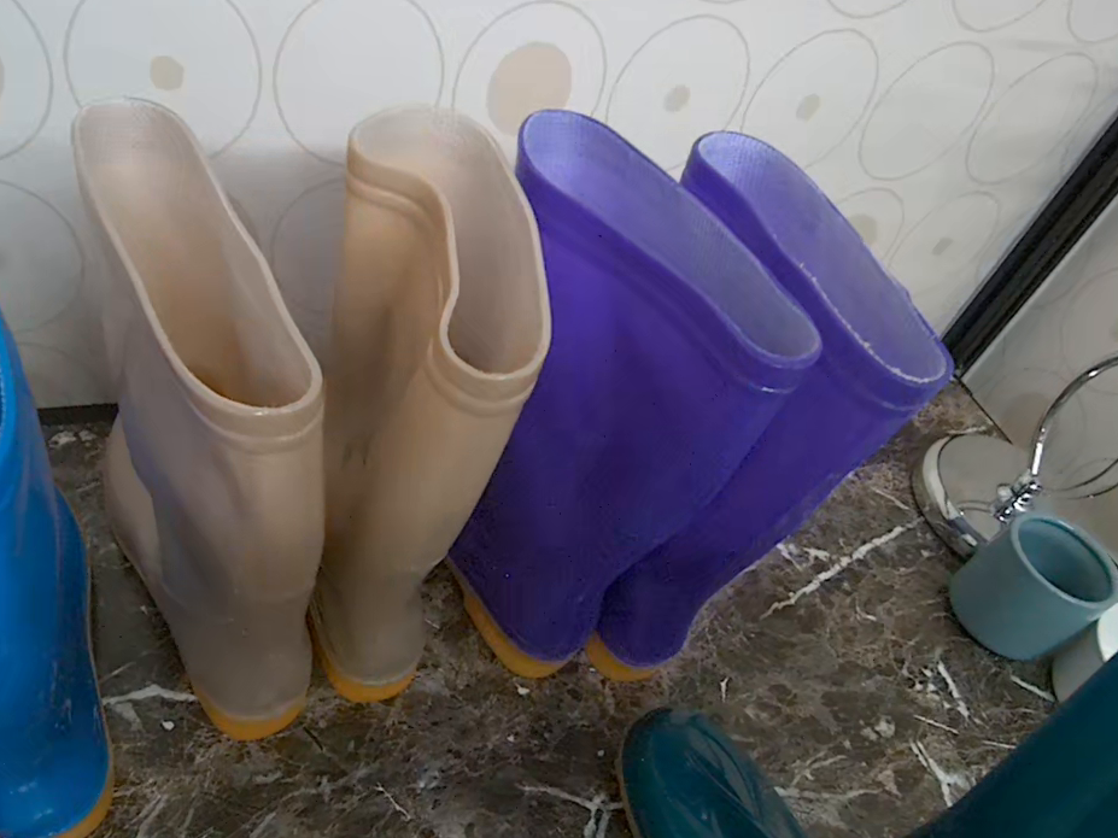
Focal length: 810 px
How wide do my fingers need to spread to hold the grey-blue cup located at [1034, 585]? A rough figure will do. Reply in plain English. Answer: 10 centimeters or so.
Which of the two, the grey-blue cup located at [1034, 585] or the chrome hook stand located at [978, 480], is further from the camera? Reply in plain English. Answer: The chrome hook stand lies farther out.
